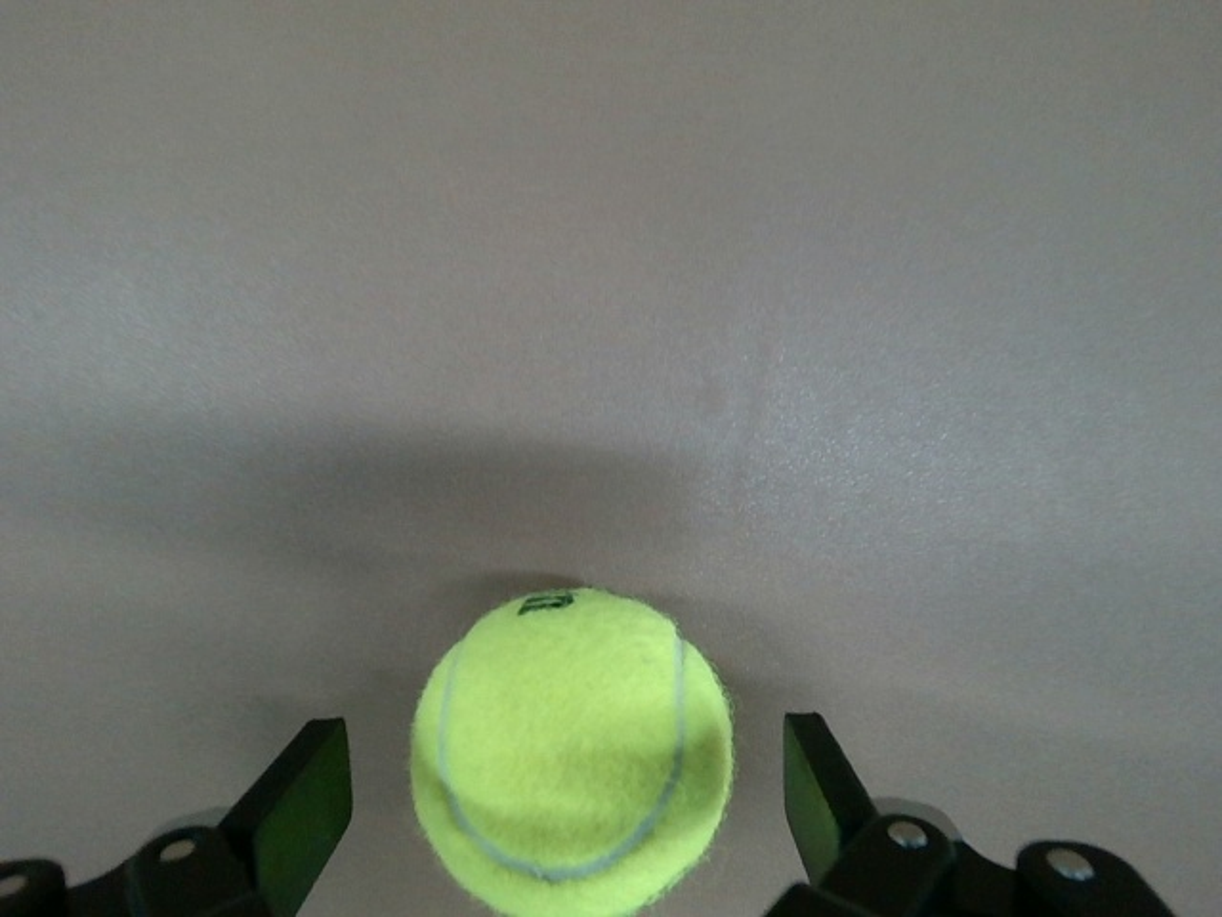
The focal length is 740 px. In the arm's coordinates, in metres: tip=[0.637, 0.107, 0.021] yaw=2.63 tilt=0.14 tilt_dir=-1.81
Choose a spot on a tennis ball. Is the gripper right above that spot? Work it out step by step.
Tennis ball: pixel (569, 768)
Where the gripper would land: (566, 730)
Error right in the image ≈ 0.004 m
Error up in the image ≈ 0.003 m
Image right, in the arm's axes = (cos(yaw), sin(yaw)) = (cos(2.63), sin(2.63)) = (-0.872, 0.490)
Image up, in the arm's axes = (-sin(yaw), cos(yaw)) = (-0.490, -0.872)
Move = error right × image right + error up × image up = 0.004 × (-0.872, 0.490) + 0.003 × (-0.490, -0.872) = (-0.005, -0.001) m
Goal = tip + move = (0.637, 0.107) + (-0.005, -0.001) = (0.632, 0.106) m
Length of the move = √((-0.005)² + (-0.001)²) = 0.005 m
Lined up (within 0.02 m)? 0.005 < 0.02, so yes
